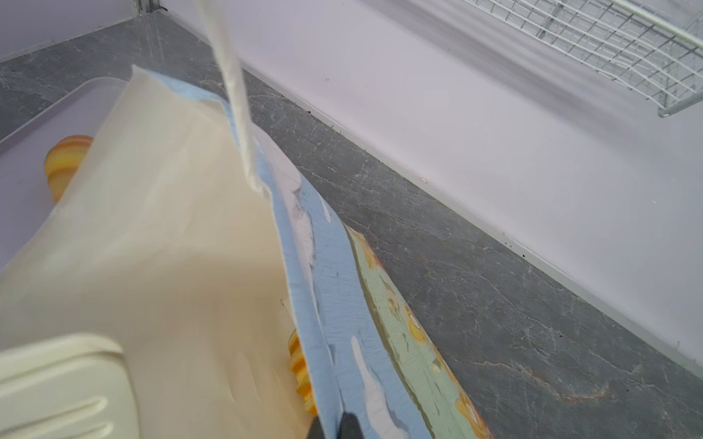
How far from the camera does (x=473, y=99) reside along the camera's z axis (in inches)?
18.57

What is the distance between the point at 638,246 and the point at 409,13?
1.329 ft

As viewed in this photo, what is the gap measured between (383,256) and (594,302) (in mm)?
308

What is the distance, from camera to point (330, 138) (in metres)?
0.55

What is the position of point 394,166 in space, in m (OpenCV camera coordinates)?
(0.067, -0.078, 0.561)

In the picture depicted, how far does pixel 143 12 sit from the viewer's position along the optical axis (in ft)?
2.17

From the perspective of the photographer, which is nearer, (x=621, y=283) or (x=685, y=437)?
(x=685, y=437)

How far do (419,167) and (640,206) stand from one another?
10.84 inches

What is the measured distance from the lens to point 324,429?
0.08m

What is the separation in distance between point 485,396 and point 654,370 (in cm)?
25.5

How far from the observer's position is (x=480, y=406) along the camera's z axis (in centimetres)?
36.9

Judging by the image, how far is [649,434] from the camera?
0.41 m

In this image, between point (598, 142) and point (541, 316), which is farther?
point (541, 316)

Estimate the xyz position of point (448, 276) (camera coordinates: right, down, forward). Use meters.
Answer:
(0.126, 0.071, 0.457)

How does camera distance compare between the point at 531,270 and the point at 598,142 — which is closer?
the point at 598,142

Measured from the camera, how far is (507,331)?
1.421ft

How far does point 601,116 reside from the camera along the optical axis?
0.41 metres

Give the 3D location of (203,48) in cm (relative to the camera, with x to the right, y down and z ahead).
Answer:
(-26.0, -27.9, 60.4)

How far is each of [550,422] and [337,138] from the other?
0.44m

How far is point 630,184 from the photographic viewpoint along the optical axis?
1.422 ft

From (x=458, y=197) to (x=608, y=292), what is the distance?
242 millimetres
